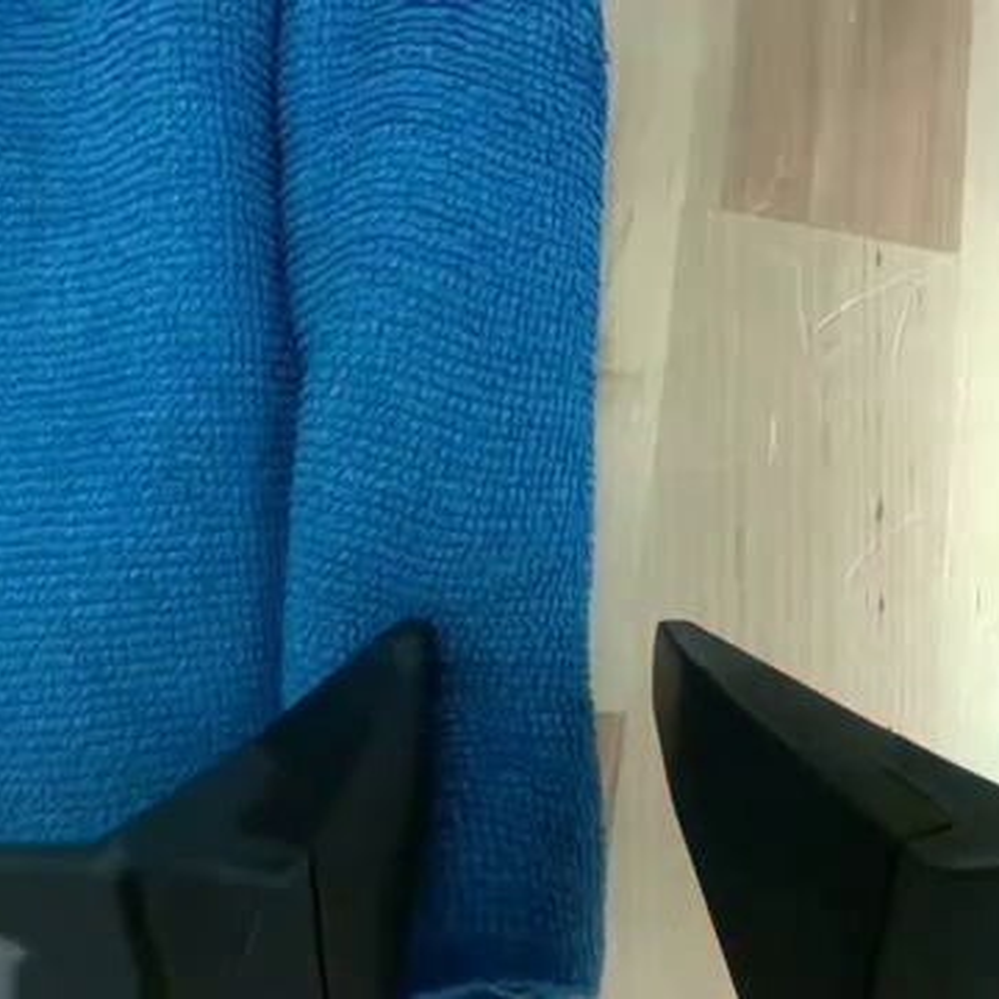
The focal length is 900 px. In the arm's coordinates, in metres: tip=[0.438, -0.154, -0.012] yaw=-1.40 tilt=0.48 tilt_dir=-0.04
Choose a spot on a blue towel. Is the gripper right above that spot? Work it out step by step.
Blue towel: at (498, 556)
Where the gripper would land: (532, 666)
Offset right in the image: about -0.005 m
Offset up in the image: about 0.013 m
Image right, in the arm's axes = (cos(yaw), sin(yaw)) = (cos(-1.40), sin(-1.40)) = (0.170, -0.985)
Image up, in the arm's axes = (-sin(yaw), cos(yaw)) = (0.985, 0.170)
Move = offset right * image right + offset up * image up = -0.005 * (0.170, -0.985) + 0.013 * (0.985, 0.170) = (0.012, 0.007) m
Target = tip + move = (0.438, -0.154) + (0.012, 0.007) = (0.450, -0.147) m
Distance to move = sqrt(0.012^2 + 0.007^2) = 0.014 m
Lined up (within 0.02 m)? 0.014 < 0.02, so yes
